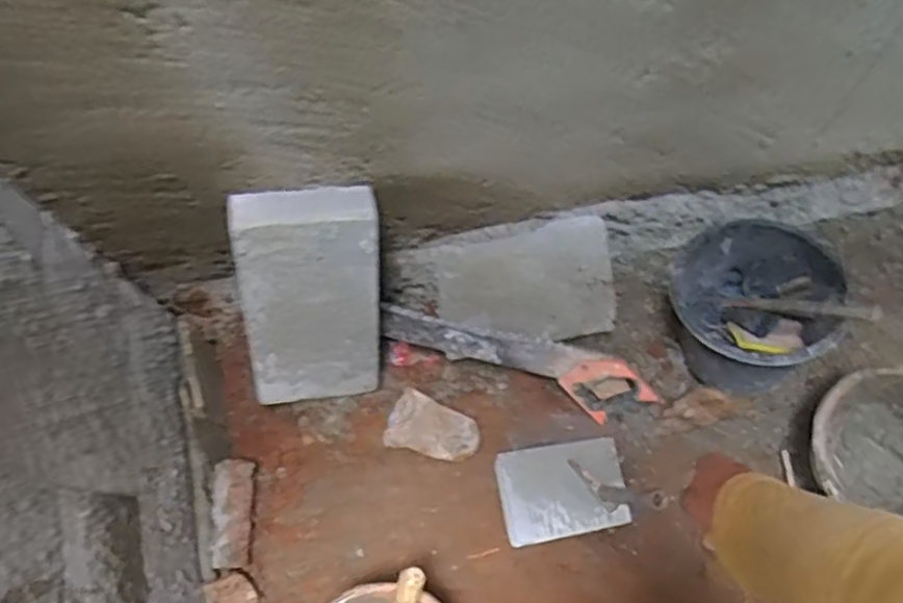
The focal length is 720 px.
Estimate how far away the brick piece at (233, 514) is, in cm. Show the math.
Edges: (234, 458), (226, 571)
Actual size: about 19.1 cm
Size in the image = sqrt((234 - 226)^2 + (571 - 458)^2) = 113 px
Distance from the camera = focal length * actual size / size in the image = 720 * 19.1 / 113 = 121.7 cm
